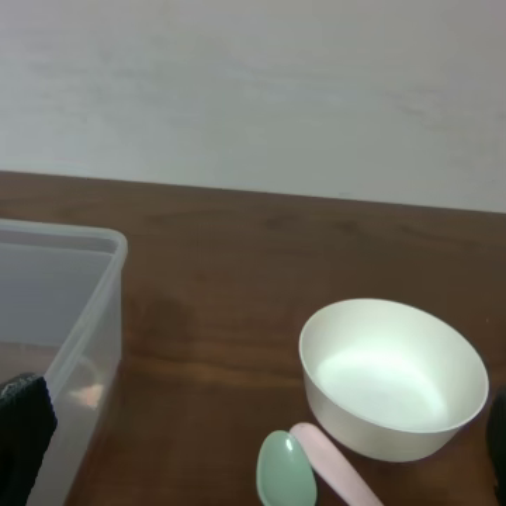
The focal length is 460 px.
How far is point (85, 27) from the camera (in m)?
0.506
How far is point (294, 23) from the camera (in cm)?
49.7
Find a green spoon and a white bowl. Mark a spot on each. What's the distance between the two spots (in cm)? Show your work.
Green spoon: pixel (287, 485), depth ≈ 25.7 cm
White bowl: pixel (397, 380), depth ≈ 33.9 cm
Offset across the image ≈ 9.3 cm
Depth offset = 33.9 - 25.7 = 8.2 cm
Distance = sqrt(offset across the image^2 + depth offset^2) = sqrt(9.3^2 + 8.2^2) = 12.4 cm
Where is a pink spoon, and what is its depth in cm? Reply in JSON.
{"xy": [331, 464], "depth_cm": 27.1}
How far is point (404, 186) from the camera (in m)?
0.595
